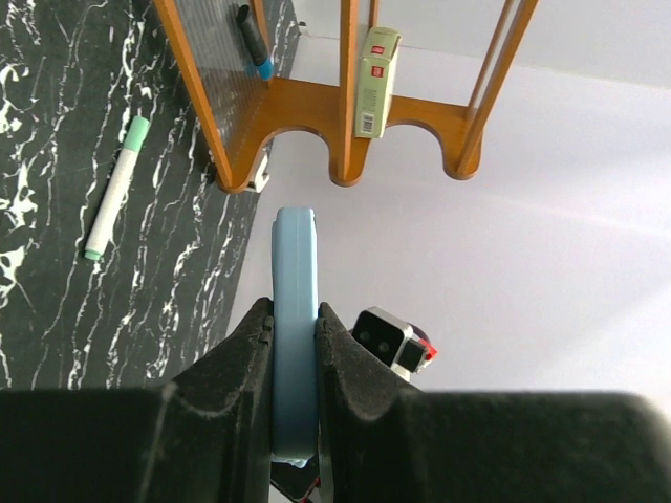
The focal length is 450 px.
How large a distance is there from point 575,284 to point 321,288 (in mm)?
401

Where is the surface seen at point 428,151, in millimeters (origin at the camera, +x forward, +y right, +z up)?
(788, 156, 170)

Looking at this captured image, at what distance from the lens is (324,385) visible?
0.274 ft

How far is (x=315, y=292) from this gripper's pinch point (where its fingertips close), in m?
0.03

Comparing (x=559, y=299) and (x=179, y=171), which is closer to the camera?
(x=179, y=171)

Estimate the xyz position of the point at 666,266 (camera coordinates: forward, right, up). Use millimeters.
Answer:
(722, 501, -23)

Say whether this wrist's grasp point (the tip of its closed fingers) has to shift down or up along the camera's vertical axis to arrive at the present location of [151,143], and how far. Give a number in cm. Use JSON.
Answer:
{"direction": "up", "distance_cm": 11.6}

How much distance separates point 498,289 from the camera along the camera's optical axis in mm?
747

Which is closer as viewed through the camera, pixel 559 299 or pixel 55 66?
pixel 55 66

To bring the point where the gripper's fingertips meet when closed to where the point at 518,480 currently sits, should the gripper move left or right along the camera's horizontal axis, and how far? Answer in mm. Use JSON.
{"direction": "right", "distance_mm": 26}

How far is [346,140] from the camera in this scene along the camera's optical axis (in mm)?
484

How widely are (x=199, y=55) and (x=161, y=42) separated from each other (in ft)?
0.14

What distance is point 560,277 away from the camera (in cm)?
73.8

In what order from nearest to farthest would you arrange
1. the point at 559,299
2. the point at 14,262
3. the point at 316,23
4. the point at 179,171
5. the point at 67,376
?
the point at 14,262 → the point at 67,376 → the point at 179,171 → the point at 559,299 → the point at 316,23

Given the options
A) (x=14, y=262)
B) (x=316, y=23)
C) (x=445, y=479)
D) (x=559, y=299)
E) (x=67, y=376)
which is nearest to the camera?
(x=445, y=479)

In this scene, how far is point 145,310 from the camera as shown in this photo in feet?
1.47

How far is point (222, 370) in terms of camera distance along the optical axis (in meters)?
0.09

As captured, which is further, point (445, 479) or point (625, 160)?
point (625, 160)

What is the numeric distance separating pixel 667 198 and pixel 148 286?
76.8 cm

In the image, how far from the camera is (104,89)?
315mm

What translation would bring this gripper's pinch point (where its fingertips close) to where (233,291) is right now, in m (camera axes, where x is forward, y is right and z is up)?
(0.580, -0.154, -0.047)

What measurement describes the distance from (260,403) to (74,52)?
29.5cm

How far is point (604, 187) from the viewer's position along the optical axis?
74.8 cm

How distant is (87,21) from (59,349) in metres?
0.23

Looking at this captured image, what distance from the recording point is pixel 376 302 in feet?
2.51

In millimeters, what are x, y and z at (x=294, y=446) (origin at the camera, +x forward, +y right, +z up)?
(110, -10, -48)
